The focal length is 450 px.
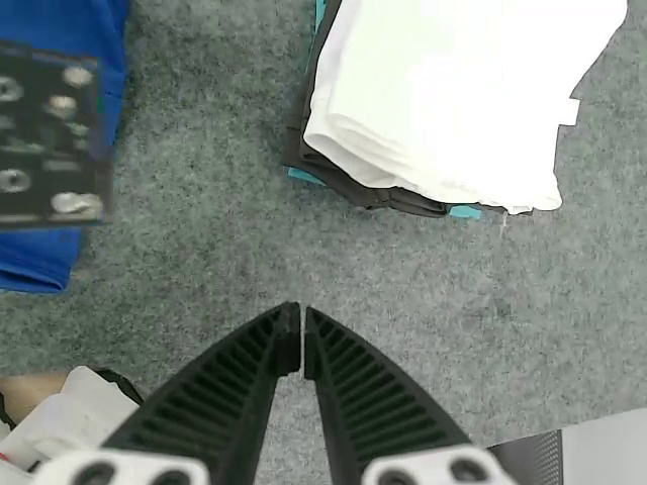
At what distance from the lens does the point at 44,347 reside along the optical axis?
22.3 cm

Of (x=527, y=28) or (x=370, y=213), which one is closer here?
(x=527, y=28)

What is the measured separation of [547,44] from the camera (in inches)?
9.69

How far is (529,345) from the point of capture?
34.6 cm

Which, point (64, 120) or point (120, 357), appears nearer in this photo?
point (64, 120)

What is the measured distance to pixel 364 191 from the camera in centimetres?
24.3

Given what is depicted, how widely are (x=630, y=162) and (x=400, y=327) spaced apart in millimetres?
244

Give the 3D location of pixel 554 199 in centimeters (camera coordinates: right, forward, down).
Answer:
(12.1, 25.1, -2.4)

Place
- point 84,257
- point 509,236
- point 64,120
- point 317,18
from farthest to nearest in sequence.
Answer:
point 509,236 → point 317,18 → point 84,257 → point 64,120

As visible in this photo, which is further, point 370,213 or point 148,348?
point 370,213

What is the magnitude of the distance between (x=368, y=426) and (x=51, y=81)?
0.094 meters

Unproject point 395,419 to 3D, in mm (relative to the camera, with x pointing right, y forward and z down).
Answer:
(12, 89, 35)

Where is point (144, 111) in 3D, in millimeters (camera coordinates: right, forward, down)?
(-97, 234, -67)

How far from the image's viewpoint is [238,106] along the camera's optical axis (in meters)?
0.252

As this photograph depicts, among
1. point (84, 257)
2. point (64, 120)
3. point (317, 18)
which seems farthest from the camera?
point (317, 18)

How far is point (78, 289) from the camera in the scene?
8.97 inches

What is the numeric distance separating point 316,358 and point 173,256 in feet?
0.500

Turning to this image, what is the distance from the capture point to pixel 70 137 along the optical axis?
3.82 inches

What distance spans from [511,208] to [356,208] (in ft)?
0.298

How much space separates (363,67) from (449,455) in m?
0.180

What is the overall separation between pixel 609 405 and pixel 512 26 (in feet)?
1.047

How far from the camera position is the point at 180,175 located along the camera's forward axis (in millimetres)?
243

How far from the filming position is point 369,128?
0.211 meters
